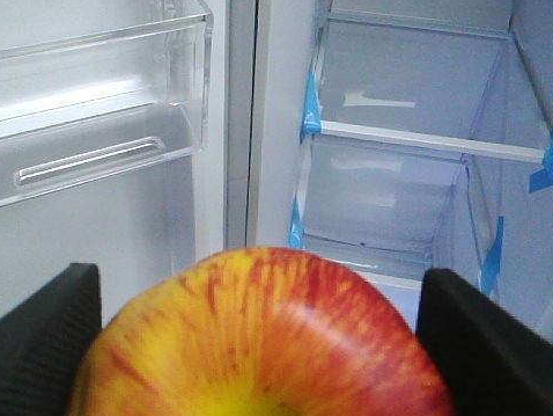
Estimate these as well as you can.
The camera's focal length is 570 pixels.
How far is the surface at column 124, row 148 from where the picture was taken? Report lengths in m. Digits only.
Answer:
0.308
How far is the surface at column 161, row 45 from where the picture was taken? Report lengths in m. Digits only.
Answer:
0.328
How far is the surface at column 540, row 198 from where the picture was taken? Report lengths in m. Digits only.
Answer:
0.688
How far is the surface at column 310, row 389 from where the picture was taken? Report lengths in m. Digits only.
Answer:
0.091
